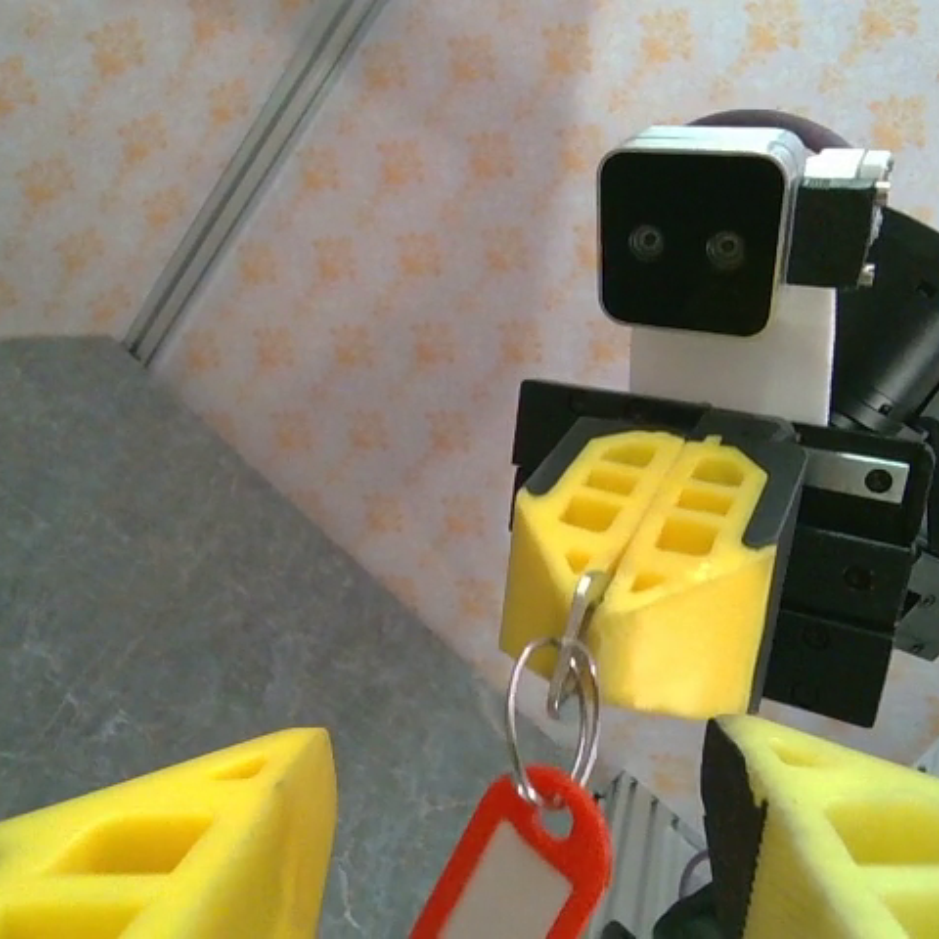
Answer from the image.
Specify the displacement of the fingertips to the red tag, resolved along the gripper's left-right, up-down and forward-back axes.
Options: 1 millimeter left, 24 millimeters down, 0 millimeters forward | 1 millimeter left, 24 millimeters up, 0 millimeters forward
1 millimeter left, 24 millimeters down, 0 millimeters forward
